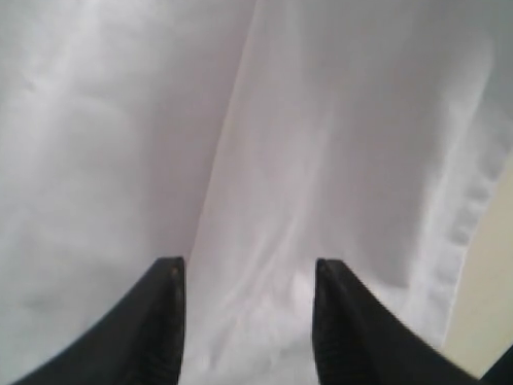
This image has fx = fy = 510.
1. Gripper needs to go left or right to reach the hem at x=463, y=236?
Looks like right.
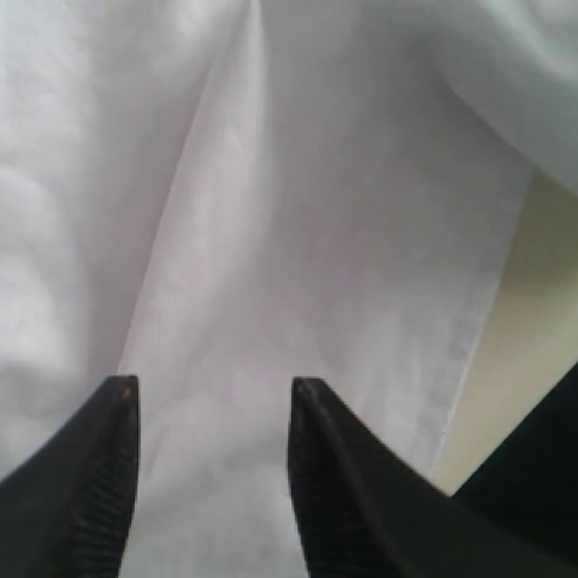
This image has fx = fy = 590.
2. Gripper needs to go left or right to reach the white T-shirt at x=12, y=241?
Looks like left.
